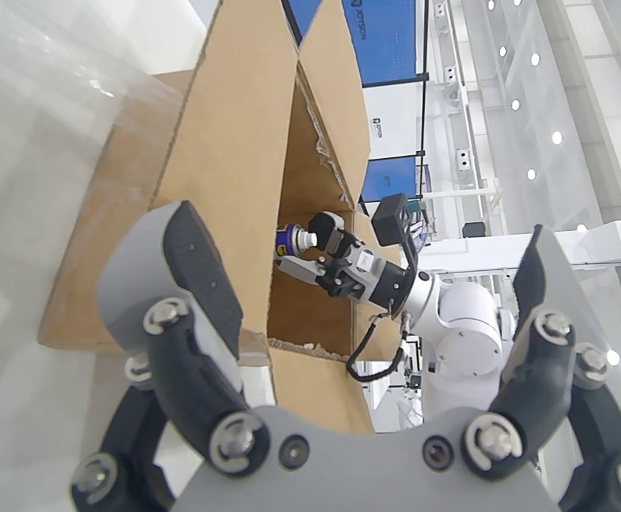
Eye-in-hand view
Question: Depth estimate for point (320, 173), please. In inches, please. A rough figure will do. Number only.
Answer: 18

Question: Depth estimate for point (59, 96), please. In inches, please. A rough figure will do. Number only.
Answer: 10

Question: Depth estimate for point (116, 179), please. In inches, please. A rough figure will do. Number only.
Answer: 12

